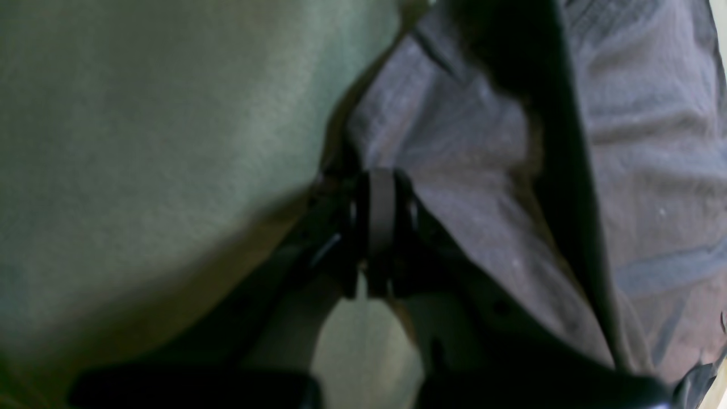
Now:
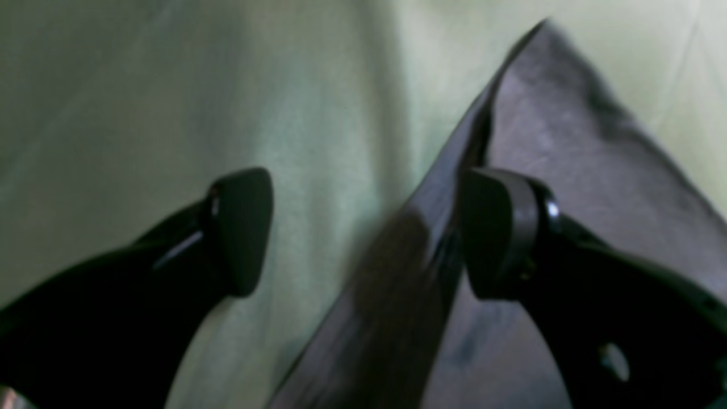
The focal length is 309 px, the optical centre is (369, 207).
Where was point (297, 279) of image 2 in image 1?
[354, 42]
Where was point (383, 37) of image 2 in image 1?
out of view
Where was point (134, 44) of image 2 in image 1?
out of view
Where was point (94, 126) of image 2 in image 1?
out of view
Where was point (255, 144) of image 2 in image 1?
out of view
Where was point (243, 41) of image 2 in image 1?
out of view
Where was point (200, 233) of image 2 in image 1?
on the gripper
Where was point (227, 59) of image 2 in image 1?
out of view
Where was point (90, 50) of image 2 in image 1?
out of view
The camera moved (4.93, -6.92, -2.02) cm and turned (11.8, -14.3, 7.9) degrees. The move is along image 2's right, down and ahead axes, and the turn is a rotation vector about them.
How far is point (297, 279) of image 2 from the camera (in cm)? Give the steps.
Match in image 1: (354, 42)
Lens distortion: small
Corrected for the turn = (354, 42) rotated by (-11.8, 14.3, -7.9) degrees = (413, 114)
Disparity in y = 114 - 279 = -165 px
Pixels from centre = 114 - 207 = -93 px
Depth = (focal length * move down - pixels from centre * move ahead) / disparity = (309 * (-6.92) - (-93) * (-2.02)) / (-165) = (-2138.28 - 187.86) / (-165) = -2326.14 / (-165) = 14.1 cm
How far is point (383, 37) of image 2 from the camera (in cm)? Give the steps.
Match in image 1: out of view, so can't triangulate
Depth by eye: about 16.1 cm
